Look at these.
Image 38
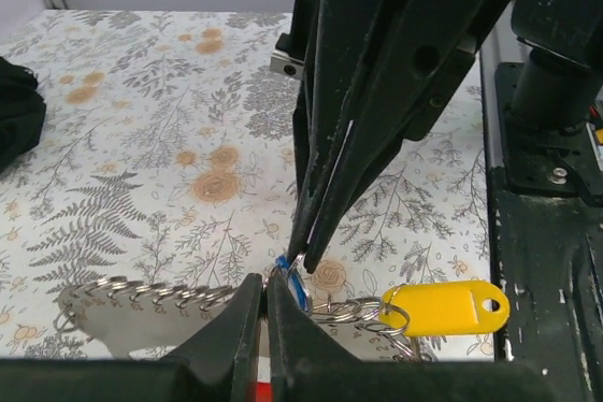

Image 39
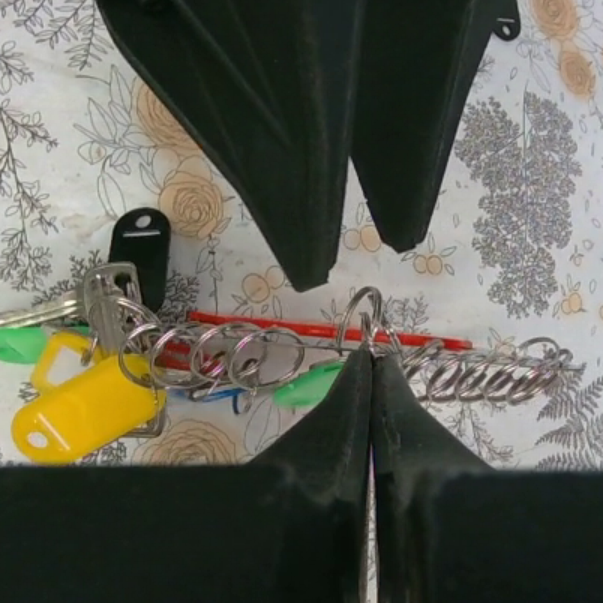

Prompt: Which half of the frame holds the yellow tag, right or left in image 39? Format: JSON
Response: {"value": "left"}

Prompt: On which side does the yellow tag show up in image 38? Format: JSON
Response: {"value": "right"}

